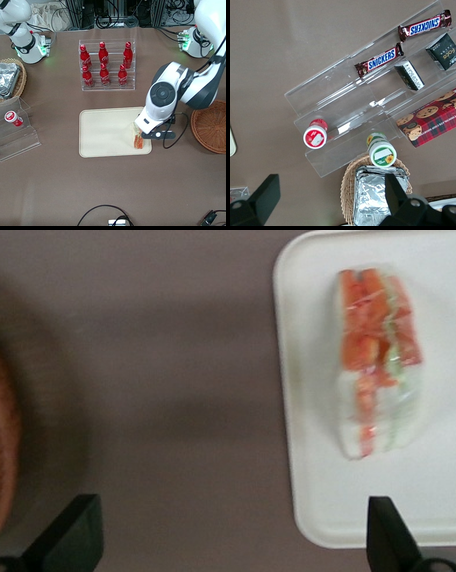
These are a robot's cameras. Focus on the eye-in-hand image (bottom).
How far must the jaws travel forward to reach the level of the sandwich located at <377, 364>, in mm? 175
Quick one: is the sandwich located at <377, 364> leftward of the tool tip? No
